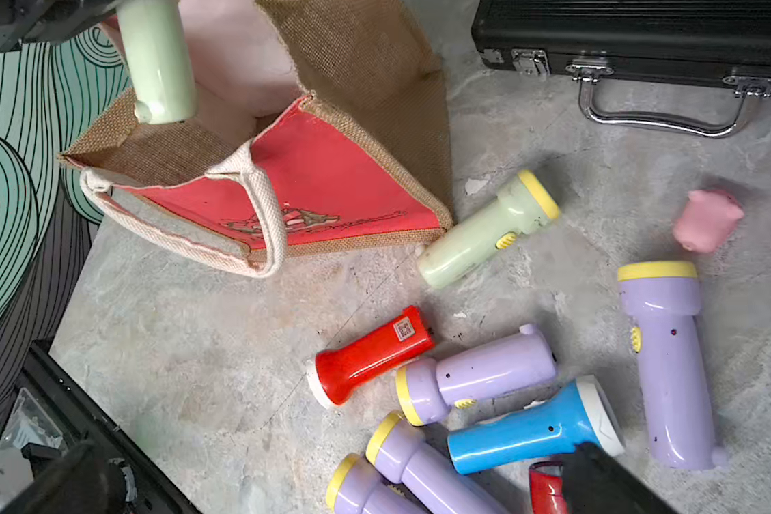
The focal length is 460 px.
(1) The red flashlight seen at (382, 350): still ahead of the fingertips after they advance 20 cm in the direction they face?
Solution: Yes.
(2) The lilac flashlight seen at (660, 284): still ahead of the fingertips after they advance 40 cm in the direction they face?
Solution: No.
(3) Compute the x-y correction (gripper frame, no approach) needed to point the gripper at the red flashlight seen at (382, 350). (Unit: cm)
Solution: Right by 5.1 cm, then down by 20.6 cm.
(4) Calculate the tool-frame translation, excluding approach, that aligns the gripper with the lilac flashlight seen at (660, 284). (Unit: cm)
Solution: Right by 22.5 cm, then down by 9.5 cm.
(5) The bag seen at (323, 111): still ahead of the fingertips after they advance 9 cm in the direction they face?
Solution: Yes.
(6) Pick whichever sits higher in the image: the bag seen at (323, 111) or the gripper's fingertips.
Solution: The bag seen at (323, 111).
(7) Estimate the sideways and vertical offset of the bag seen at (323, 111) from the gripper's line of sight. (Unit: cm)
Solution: Left by 0.2 cm, then up by 1.6 cm.
